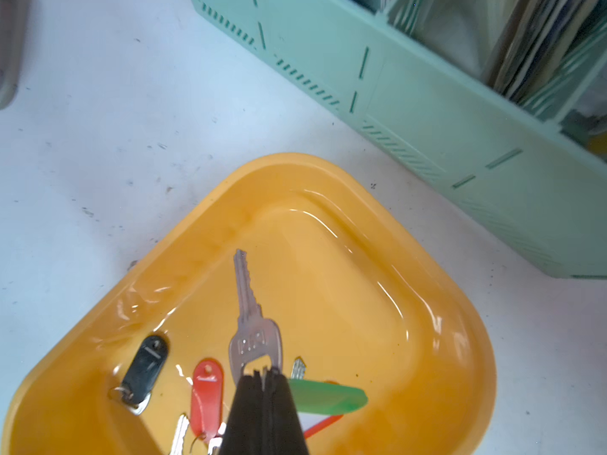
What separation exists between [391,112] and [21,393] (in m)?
0.266

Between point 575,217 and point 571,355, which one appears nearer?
point 575,217

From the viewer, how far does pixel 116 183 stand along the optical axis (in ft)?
0.733

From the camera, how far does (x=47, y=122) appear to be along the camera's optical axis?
0.233 metres

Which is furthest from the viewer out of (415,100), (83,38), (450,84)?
(83,38)

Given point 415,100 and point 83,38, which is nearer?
point 415,100

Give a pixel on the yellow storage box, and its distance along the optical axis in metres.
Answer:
(316, 168), 0.160 metres

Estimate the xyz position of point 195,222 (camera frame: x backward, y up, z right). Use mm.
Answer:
(-158, 3, -63)

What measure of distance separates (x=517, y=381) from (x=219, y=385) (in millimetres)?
197

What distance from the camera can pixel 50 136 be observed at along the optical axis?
23.1 centimetres

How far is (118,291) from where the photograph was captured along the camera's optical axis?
0.152 metres

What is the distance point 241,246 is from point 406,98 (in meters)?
0.139

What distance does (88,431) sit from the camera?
18.5 centimetres

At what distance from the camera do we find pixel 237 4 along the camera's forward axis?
200mm

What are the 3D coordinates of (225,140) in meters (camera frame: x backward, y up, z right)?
(-0.225, 0.066, -0.065)

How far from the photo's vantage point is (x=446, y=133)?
16.9cm

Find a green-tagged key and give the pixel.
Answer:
[250, 329]

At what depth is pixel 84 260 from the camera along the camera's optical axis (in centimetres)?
21.6

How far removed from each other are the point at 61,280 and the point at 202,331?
13.1 centimetres
